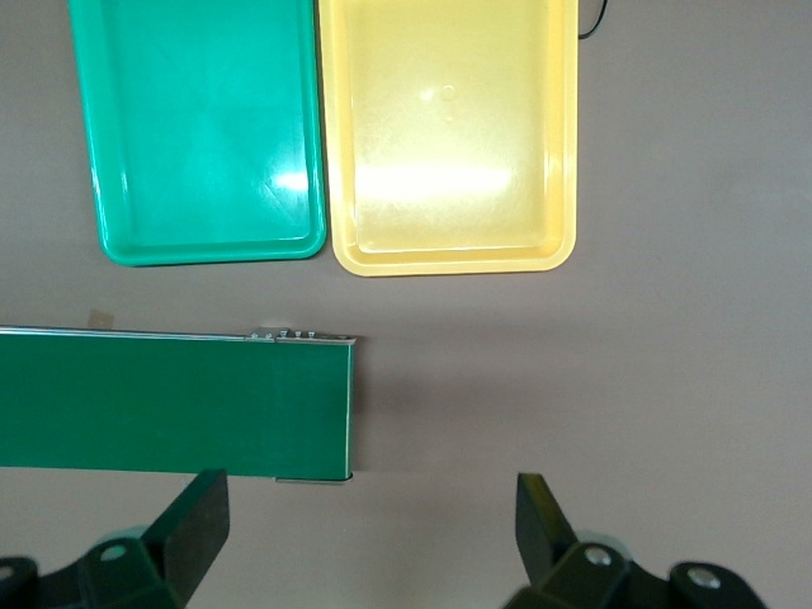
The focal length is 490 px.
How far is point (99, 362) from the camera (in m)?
0.511
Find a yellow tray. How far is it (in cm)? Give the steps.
Position in the image: (452, 94)
Edges: (326, 137), (575, 137)
Apparent span = 575 - 326 = 249 px
Real span ≈ 26.5 cm
Depth = focal length * real span / apparent span = 490 * 26.5 / 249 = 52.1 cm
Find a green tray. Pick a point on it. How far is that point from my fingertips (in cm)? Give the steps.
Where the fingertips would meet: pixel (376, 485), depth ≈ 16.4 cm
Green tray: pixel (198, 89), depth ≈ 54.0 cm
Ahead = object depth - fingertip depth = 54.0 - 16.4 = 37.6 cm
Right of the fingertips ≈ -22.3 cm
Down from the fingertips ≈ -30.1 cm
Distance = sqrt(ahead^2 + right^2 + down^2) = sqrt(37.6^2 + (-22.3)^2 + (-30.1)^2) = 53.1 cm
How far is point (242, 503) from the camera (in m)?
0.609
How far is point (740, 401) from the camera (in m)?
0.585
